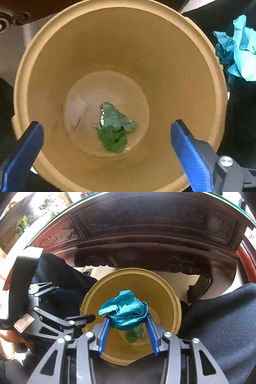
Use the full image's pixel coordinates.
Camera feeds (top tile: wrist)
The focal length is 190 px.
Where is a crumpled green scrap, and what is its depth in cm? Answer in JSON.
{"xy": [114, 128], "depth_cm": 43.3}
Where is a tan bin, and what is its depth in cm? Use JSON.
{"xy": [205, 53], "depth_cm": 25.2}
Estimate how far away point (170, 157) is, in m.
0.285
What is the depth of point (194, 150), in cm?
8.2
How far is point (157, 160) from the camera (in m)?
0.310
